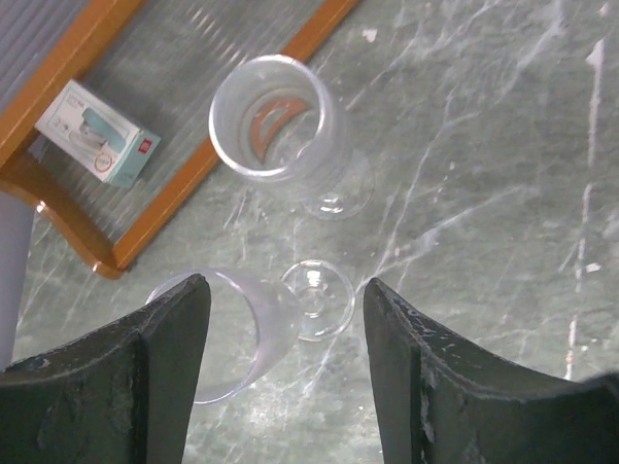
Range to pixel (313,449), in mm? A rough figure will do.
Answer:
368
Work out how far pixel (37,312) is from the camera's viewpoint. (Unit: mm) A rough figure will do.
Answer:
440
Could you estimate how far pixel (446,112) is from the camera, in mm? A rough figure will do.
Answer:
363
At what distance from the camera does pixel (378,182) appear, in mm? A rough figure will do.
Answer:
372
pixel (466,126) further than 100mm from cam
Answer yes or no.
Answer:
yes
